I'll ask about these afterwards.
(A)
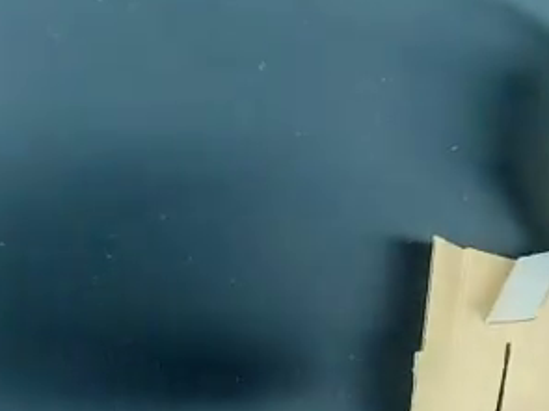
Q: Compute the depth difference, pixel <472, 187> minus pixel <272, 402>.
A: About 3.0 cm.
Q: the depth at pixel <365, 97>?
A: Pixel <365, 97> sits about 18.4 cm away.
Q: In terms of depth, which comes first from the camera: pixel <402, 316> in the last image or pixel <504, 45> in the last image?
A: Pixel <402, 316> in the last image is in front.
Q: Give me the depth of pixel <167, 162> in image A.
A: Depth: 16.7 cm.
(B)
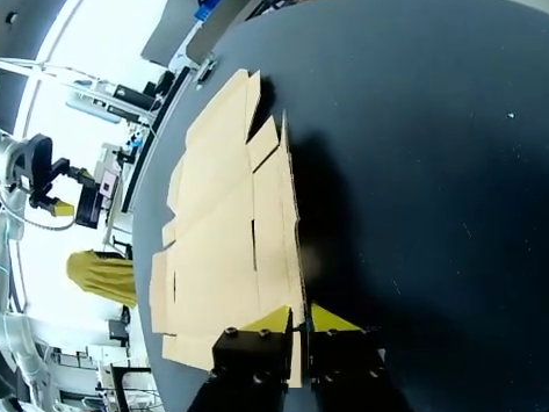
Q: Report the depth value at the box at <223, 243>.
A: Maybe 21.5 cm.
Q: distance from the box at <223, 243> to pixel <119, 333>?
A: It's about 536.6 cm.
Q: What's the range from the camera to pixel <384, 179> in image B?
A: Pixel <384, 179> in image B sits about 13.1 cm away.
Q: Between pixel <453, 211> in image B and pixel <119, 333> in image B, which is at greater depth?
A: It would be pixel <119, 333> in image B.
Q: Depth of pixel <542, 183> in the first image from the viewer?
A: Around 19.5 cm.
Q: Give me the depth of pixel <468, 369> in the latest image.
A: Approximately 6.6 cm.
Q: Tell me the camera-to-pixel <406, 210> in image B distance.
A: Somewhere near 11.6 cm.
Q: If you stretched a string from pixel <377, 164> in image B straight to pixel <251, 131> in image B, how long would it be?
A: About 15.7 cm apart.
